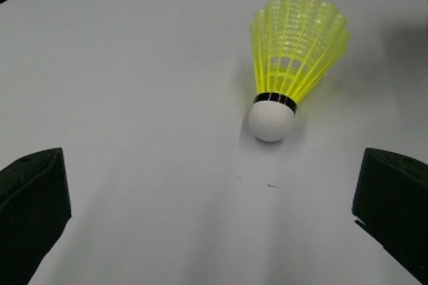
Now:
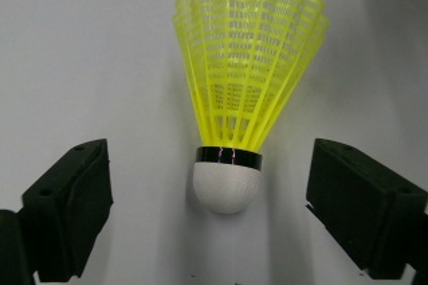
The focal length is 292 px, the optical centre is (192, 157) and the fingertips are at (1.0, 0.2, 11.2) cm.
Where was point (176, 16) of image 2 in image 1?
[253, 24]
